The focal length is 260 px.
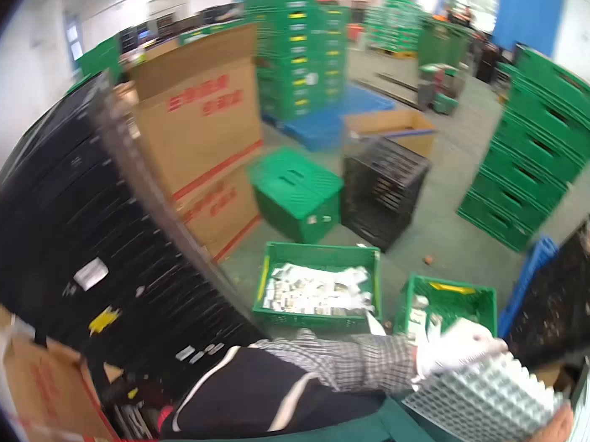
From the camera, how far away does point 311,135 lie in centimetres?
209.4

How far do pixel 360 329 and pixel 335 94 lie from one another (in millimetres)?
2132

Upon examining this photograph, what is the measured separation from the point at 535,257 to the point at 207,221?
2.02 m

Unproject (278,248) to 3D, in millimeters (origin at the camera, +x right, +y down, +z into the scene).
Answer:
(-95, 152, 1424)

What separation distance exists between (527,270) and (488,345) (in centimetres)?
153.2

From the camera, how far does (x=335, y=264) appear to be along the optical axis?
55.32 inches

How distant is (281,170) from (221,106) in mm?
716

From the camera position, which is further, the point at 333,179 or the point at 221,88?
the point at 333,179

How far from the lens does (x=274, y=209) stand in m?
1.54

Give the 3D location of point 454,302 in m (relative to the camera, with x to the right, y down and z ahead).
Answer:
(0.682, 0.365, 0.929)

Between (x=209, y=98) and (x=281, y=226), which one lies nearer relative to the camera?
(x=209, y=98)

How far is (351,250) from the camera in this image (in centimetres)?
134.8

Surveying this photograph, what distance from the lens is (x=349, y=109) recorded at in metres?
2.22

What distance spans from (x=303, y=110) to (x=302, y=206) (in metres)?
1.31

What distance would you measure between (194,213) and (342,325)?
893 mm

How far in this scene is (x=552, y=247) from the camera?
96.6 centimetres

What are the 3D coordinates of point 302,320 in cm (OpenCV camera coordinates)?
(2.5, 49.7, 122.0)

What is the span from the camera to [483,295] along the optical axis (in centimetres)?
82.1

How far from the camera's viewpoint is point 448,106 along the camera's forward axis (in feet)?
6.73

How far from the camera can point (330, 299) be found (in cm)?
131.8
